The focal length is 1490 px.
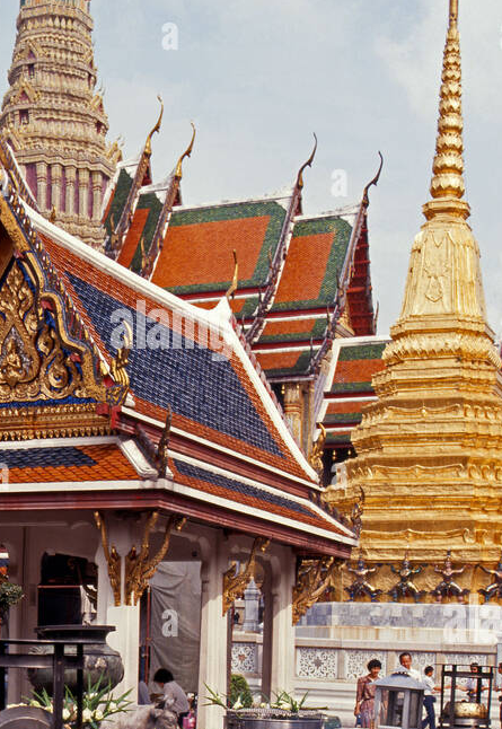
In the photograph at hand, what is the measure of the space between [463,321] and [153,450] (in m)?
22.9

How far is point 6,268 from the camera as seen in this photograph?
13607 millimetres

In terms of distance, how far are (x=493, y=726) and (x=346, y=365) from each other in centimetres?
1761

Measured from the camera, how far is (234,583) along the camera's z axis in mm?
14665

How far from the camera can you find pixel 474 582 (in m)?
30.7

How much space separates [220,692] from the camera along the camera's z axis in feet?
47.9

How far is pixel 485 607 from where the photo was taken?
29.8 m

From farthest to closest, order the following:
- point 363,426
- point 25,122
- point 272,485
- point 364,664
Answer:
1. point 25,122
2. point 363,426
3. point 364,664
4. point 272,485

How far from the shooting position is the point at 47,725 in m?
7.58

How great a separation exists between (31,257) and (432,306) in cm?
2257

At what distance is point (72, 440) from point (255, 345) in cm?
2952

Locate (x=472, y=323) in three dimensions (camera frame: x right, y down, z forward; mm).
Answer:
(5087, -947, 34745)

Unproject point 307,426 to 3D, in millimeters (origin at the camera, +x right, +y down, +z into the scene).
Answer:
(1514, 1659, 40340)

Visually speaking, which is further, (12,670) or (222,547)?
(222,547)

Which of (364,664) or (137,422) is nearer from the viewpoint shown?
(137,422)

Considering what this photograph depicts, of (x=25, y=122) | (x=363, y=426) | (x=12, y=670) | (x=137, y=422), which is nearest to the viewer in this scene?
(x=12, y=670)

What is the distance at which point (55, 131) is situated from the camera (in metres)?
52.4

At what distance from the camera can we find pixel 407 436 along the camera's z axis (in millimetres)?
33279

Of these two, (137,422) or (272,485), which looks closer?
(137,422)

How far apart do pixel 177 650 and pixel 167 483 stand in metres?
9.71

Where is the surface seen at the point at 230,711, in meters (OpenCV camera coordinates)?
(-0.16, 2.78, 11.94)

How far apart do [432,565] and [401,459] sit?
2.96 m

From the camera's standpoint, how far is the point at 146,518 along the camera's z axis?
12.5 metres
